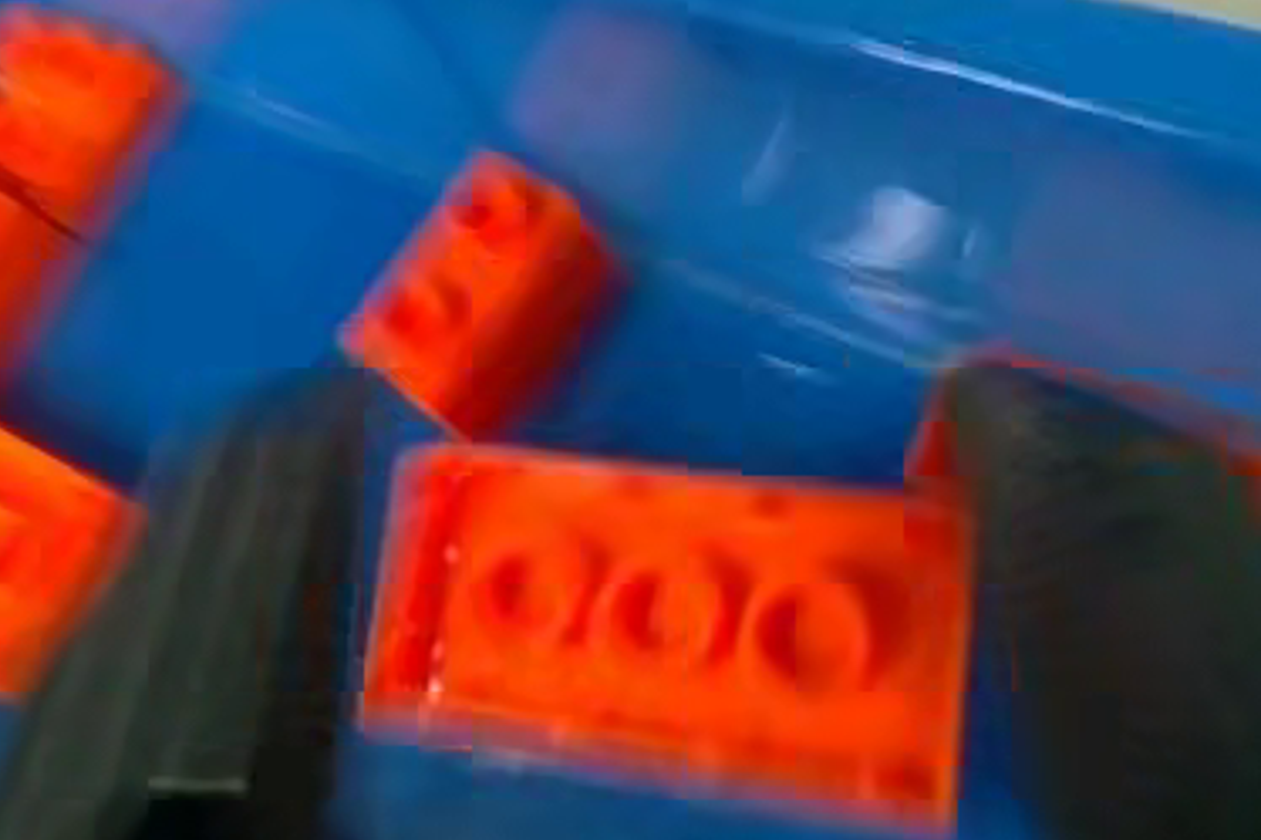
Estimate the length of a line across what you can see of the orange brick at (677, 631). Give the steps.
Real size ≈ 2.6 cm
Opposite edges: (654, 778), (702, 478)
Size in pixels = √((702 − 654)² + (778 − 478)²) = 304 px
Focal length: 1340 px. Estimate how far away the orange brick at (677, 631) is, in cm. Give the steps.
Depth = focal length × real size / size in pixels = 1340 × 2.6 / 304 = 11.5 cm
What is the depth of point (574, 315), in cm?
15.9
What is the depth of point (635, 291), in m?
0.162
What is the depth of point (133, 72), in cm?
20.1
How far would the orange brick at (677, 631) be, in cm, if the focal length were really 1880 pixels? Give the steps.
Depth = focal length × real size / size in pixels = 1880 × 2.6 / 304 = 16.1 cm
